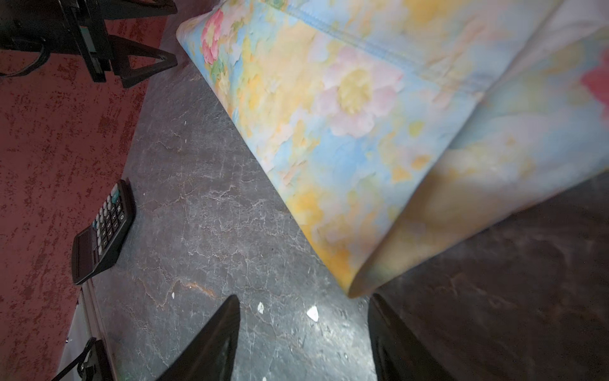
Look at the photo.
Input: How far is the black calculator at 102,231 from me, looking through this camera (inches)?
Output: 15.0 inches.
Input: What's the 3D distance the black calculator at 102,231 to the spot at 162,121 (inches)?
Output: 8.5 inches.
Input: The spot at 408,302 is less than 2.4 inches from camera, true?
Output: No.
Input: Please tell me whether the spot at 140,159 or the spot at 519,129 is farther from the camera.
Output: The spot at 140,159.
